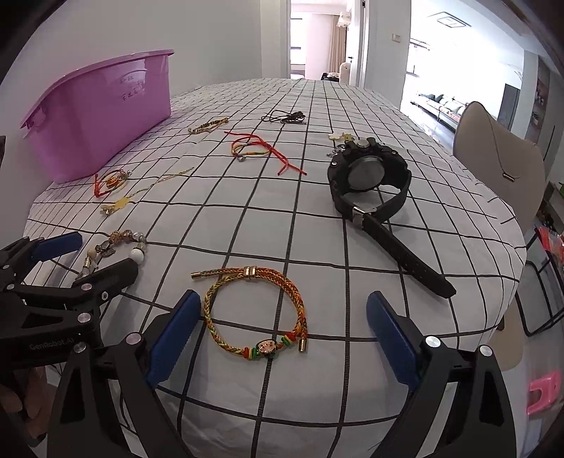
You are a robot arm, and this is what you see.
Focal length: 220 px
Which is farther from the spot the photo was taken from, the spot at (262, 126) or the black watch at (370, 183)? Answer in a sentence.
The spot at (262, 126) is deeper.

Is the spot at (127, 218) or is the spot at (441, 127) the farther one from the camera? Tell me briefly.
the spot at (441, 127)

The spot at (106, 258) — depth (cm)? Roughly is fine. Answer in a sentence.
It's about 14 cm away.

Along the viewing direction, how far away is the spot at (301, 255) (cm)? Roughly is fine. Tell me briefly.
Roughly 14 cm from the viewpoint.

